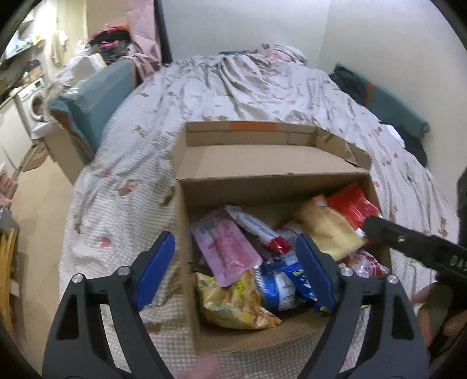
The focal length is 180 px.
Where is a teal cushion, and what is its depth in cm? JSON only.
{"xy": [96, 96], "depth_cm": 29.5}
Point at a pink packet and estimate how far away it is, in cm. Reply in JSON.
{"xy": [228, 251], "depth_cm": 21.1}
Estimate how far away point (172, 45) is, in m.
0.965
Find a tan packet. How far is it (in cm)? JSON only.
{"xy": [327, 230], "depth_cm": 20.2}
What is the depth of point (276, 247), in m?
0.204
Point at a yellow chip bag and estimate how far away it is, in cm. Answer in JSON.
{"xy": [233, 300], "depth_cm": 15.4}
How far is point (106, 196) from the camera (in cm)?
29.9
